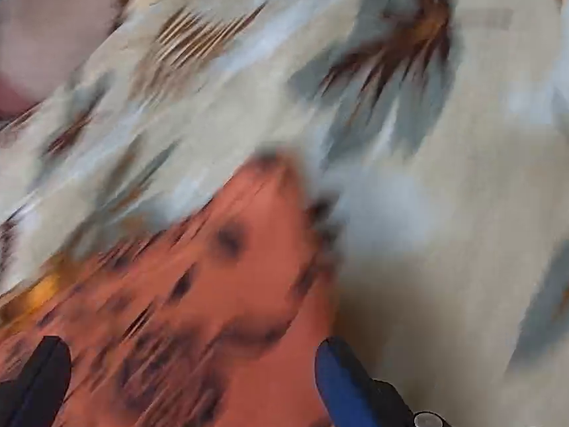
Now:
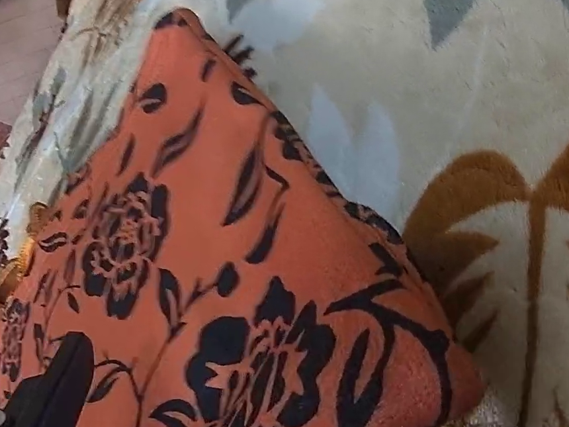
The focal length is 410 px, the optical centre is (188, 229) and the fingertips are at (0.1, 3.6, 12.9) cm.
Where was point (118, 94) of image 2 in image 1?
[174, 167]
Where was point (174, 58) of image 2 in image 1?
[268, 216]
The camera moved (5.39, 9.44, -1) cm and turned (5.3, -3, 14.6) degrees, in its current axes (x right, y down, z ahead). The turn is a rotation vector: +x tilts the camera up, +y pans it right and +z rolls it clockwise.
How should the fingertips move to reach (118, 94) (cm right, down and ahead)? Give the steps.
Match in image 1: (174, 167)
Lens distortion: small
Corrected for the turn = (174, 167) rotated by (-5.3, 3, -14.6) degrees = (185, 208)
Parallax in y = 208 − 94 = 114 px
Pixels from centre = 208 − 229 = -21 px
Depth = (focal length × move down − pixels from centre × move ahead) ÷ parallax = (410 × 9.44 − (-21) × (-1)) ÷ 114 = (3870.4 − 21) ÷ 114 = 3849.4 ÷ 114 = 33.8 cm
Right of the camera ≈ -6.1 cm
Down from the camera ≈ -11.7 cm
From the fingertips = (right, down, depth) − fingertips = (-6.1, -11.7, 33.8) − (0.1, 3.6, 12.9) = (-6.2, -15.3, 20.9) cm
If I closed now, would that point be between the fingertips? no
